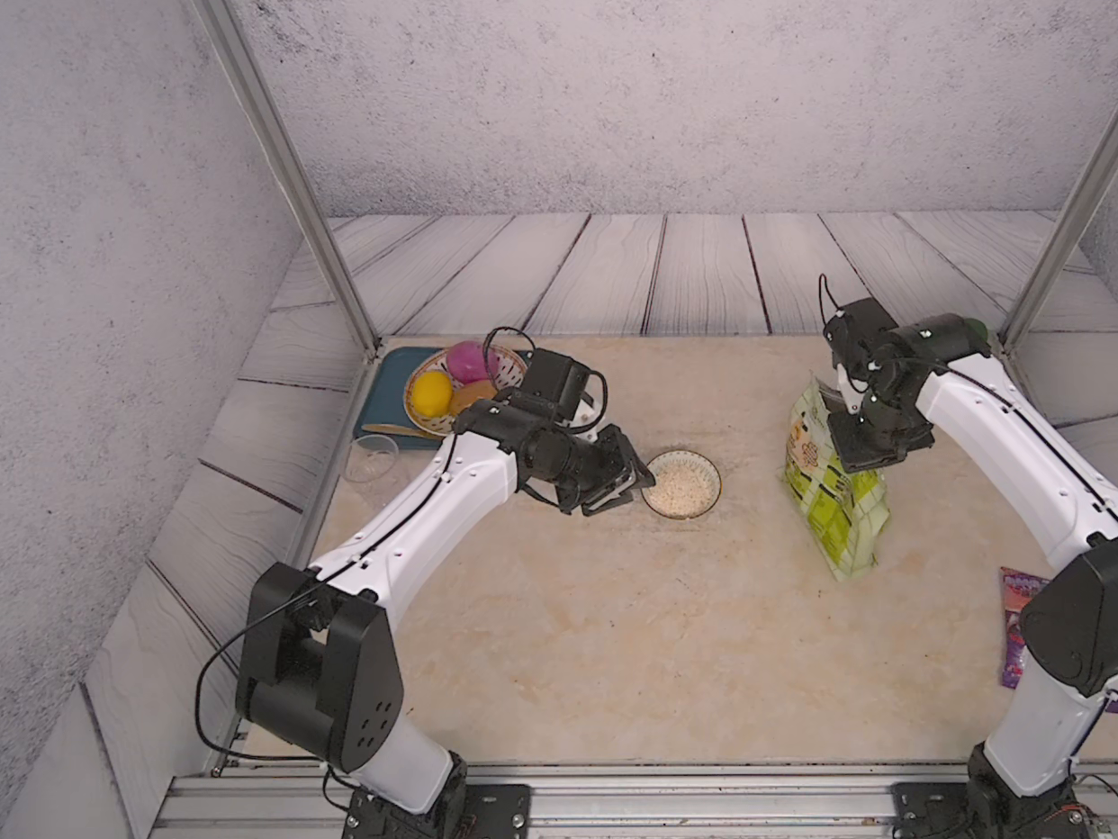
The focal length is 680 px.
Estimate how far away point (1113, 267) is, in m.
1.008
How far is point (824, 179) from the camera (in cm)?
103.3
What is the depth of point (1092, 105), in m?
0.948
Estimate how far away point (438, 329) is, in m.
1.264
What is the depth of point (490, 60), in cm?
90.5
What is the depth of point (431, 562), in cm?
51.4
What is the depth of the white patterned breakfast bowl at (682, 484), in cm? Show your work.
Physical size ≈ 10.6 cm
Edge pixels: (673, 519), (692, 449)
Size in pixels = √((692 − 673)² + (519 − 449)²) = 73 px
Distance from the camera = focal length × physical size / size in pixels = 680 × 10.6 / 73 = 98.7 cm
